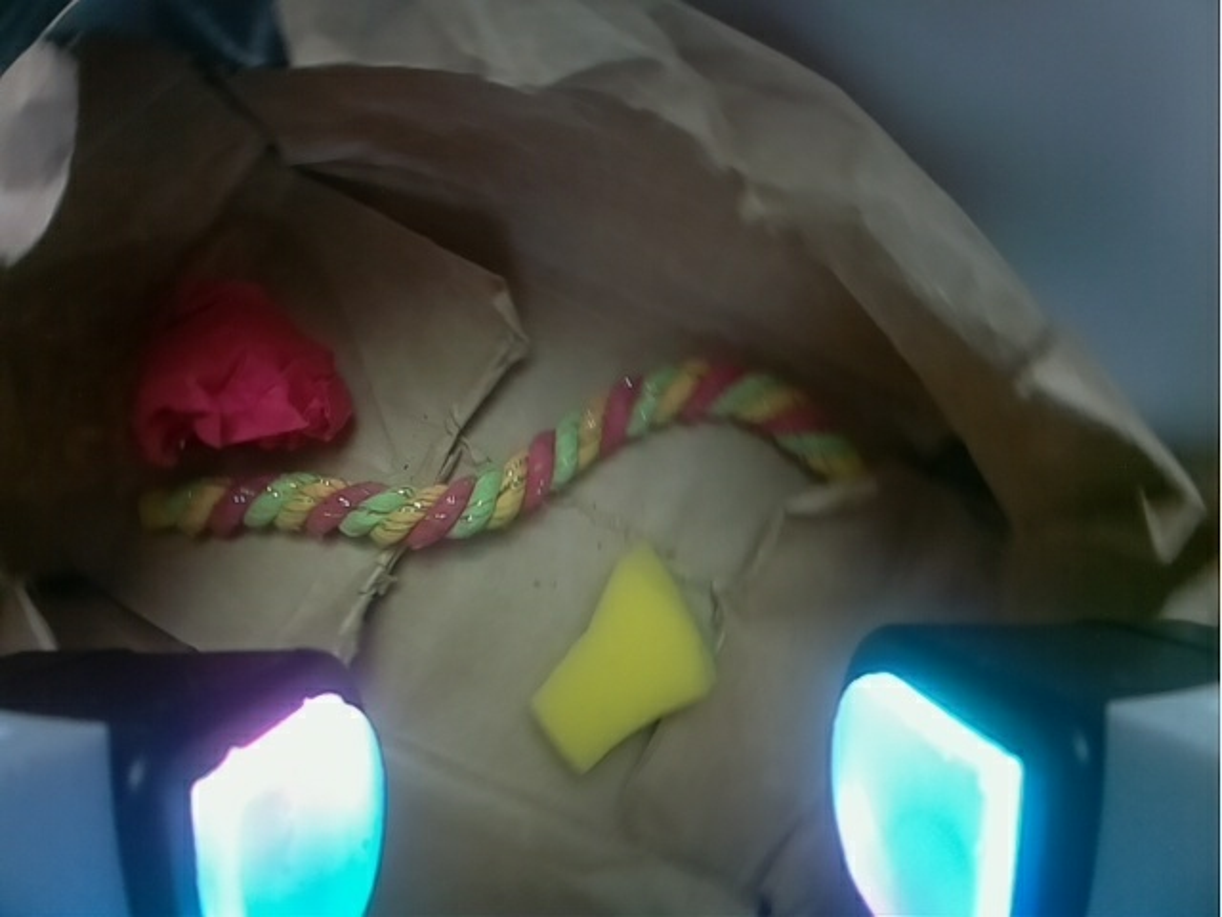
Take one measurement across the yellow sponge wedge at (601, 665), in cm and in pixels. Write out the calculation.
True size ≈ 5.6 cm
Edges: (532, 710), (688, 610)
Size in the image = √((688 - 532)² + (710 - 610)²) = 185 px
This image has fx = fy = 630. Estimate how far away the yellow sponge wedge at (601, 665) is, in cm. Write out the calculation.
Depth = focal length × true size / size in the image = 630 × 5.6 / 185 = 19.1 cm
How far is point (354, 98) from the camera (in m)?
0.16
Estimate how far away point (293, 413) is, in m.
0.17
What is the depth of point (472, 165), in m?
0.19
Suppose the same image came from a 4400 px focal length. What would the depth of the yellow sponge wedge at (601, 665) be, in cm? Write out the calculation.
Depth = focal length × true size / size in the image = 4400 × 5.6 / 185 = 133.2 cm
